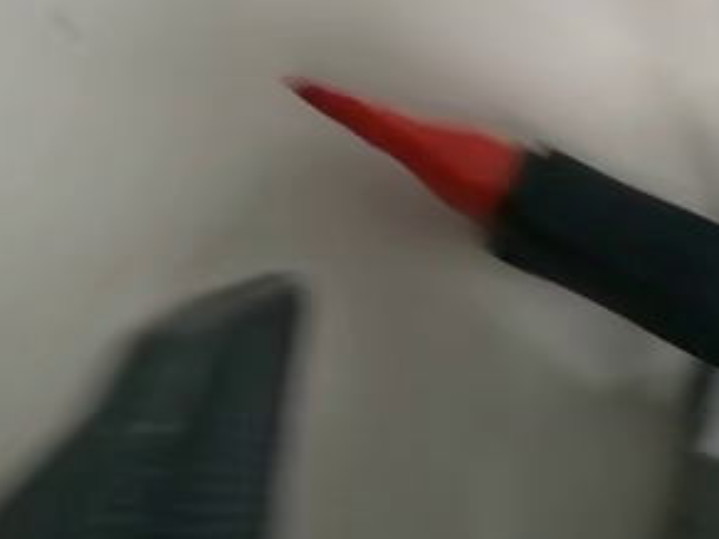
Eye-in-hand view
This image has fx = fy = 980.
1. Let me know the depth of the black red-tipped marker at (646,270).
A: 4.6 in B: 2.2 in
A: 4.6 in
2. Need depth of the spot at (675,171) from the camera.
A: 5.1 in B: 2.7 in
A: 5.1 in
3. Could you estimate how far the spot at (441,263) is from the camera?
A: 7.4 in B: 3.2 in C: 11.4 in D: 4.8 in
D: 4.8 in
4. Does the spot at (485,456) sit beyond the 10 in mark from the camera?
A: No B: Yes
A: No
